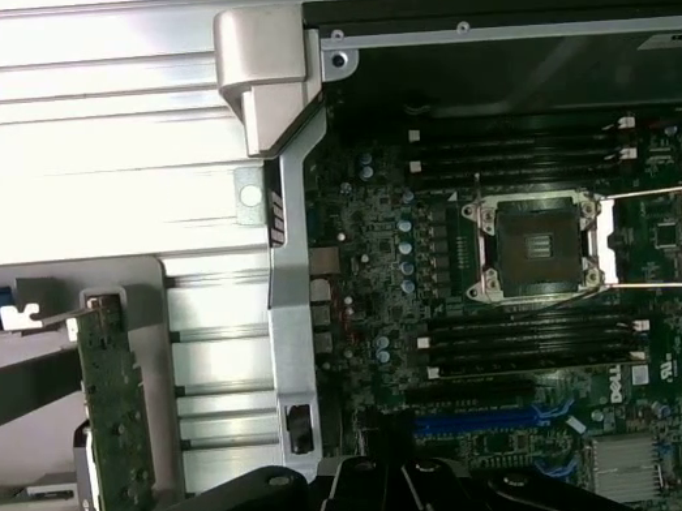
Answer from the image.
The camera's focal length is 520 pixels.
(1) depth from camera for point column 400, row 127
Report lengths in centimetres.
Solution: 34.6 centimetres
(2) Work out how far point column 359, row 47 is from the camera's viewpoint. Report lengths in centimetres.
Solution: 20.6 centimetres
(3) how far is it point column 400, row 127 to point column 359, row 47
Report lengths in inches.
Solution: 5.7 inches
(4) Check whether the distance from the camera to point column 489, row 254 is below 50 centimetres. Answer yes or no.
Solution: yes
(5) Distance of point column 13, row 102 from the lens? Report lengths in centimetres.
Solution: 37.5 centimetres
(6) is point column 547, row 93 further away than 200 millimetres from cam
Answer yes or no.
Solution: yes
